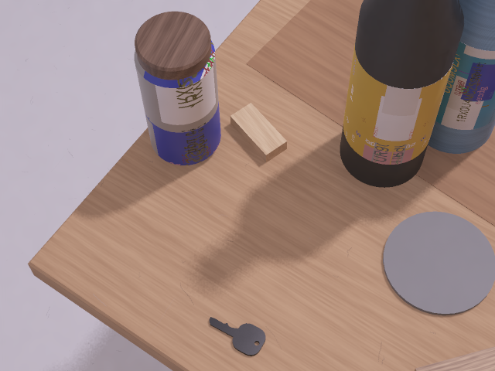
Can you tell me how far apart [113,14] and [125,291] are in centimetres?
140.1

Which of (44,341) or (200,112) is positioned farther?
(44,341)

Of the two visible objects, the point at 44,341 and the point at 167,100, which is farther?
the point at 44,341

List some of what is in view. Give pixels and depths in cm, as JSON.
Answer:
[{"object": "coaster", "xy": [439, 263], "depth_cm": 75.0}, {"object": "jar", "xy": [179, 86], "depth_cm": 69.5}]

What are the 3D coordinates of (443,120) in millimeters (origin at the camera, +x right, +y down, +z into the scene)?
(170, -57, 769)

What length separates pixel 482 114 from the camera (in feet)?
2.474

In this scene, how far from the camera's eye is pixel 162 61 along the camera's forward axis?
0.683 metres

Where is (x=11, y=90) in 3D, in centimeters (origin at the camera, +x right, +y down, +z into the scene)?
(-51.7, -20.7, 194.2)

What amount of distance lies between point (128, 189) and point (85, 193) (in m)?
1.044

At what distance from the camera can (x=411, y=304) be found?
2.407 feet

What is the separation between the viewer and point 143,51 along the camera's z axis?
2.258 feet

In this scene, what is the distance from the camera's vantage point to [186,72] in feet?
2.249

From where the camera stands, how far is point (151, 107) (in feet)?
2.403

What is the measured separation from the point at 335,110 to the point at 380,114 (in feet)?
0.452

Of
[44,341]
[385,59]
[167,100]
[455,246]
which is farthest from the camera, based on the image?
[44,341]

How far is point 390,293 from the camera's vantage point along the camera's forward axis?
29.21 inches

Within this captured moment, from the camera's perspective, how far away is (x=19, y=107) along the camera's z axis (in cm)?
192.0

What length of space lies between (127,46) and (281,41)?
3.862 feet
